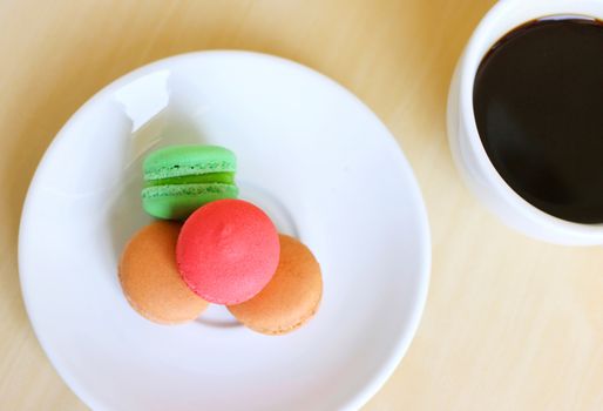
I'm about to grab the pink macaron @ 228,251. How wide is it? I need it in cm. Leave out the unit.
4.0
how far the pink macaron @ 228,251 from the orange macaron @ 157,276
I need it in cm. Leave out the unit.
3.5
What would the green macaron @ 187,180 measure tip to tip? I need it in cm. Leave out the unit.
3.9
